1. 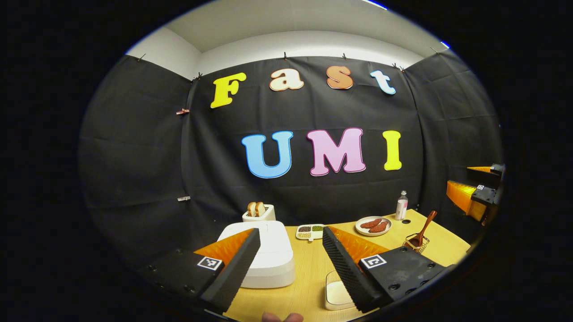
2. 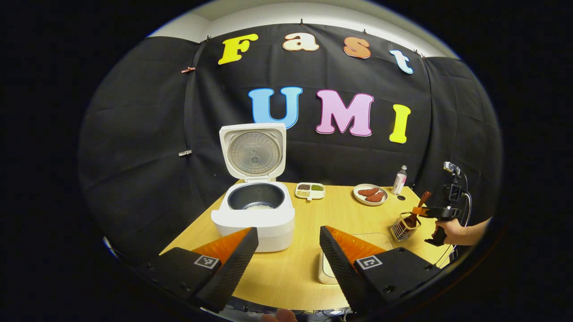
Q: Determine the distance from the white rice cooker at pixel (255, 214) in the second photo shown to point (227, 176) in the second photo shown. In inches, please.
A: 29
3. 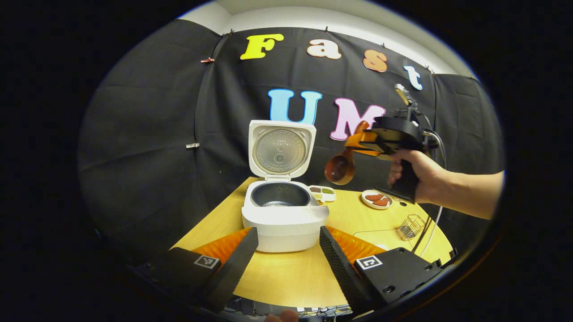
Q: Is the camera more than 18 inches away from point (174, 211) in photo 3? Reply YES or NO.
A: YES
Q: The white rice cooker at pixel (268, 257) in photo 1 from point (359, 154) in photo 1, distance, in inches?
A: 31
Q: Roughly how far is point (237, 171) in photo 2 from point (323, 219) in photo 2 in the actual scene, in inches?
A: 17
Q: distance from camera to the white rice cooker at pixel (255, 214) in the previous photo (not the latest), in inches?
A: 13
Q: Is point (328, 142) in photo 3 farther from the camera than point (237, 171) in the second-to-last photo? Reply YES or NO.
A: YES
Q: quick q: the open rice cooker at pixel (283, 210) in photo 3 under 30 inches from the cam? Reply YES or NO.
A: YES
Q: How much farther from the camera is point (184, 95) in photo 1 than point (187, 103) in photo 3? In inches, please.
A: 7
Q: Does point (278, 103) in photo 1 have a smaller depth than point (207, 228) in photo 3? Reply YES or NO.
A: NO
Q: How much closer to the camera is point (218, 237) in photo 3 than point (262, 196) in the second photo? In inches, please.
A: 8
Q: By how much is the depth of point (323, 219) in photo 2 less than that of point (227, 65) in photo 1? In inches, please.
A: 16
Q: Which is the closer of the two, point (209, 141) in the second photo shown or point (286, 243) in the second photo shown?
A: point (286, 243) in the second photo shown
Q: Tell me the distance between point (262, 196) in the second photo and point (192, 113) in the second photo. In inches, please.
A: 32
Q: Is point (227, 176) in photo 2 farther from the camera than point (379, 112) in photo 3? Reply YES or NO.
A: YES
